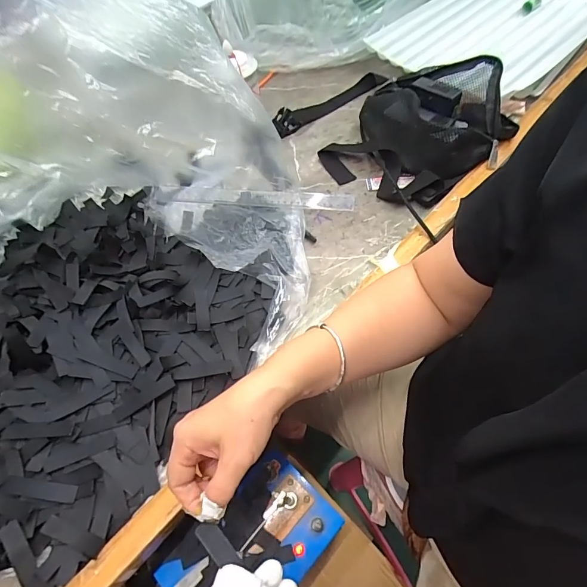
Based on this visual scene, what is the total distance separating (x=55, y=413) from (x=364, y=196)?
0.492 m

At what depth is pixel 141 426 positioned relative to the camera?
39.8cm

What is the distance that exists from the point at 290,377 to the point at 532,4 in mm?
964

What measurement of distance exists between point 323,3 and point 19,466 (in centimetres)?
88.6

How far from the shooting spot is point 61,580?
1.087 ft

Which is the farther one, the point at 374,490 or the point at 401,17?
the point at 401,17

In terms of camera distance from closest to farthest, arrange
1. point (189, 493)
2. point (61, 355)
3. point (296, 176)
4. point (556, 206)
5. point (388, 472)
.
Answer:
point (556, 206)
point (189, 493)
point (61, 355)
point (388, 472)
point (296, 176)

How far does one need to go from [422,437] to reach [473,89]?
0.590 m

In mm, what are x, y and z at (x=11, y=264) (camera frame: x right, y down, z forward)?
(-378, -39, 503)

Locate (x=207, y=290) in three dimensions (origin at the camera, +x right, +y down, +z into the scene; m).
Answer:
(-0.110, -0.004, 0.482)

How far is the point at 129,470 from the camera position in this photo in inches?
14.93

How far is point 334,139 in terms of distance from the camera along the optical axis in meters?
0.661

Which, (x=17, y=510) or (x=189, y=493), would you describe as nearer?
(x=189, y=493)

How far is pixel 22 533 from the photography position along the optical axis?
34.5 cm

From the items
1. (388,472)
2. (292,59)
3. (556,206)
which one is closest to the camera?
(556,206)

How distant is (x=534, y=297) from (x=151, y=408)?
37.1cm

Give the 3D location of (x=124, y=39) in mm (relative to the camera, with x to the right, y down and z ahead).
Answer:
(-201, -303, 447)

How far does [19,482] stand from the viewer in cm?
37.0

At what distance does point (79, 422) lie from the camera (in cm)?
40.0

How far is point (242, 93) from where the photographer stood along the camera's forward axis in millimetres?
533

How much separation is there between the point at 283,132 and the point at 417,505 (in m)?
0.589

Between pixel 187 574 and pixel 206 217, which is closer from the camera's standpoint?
pixel 187 574

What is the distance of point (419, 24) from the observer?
2.635ft
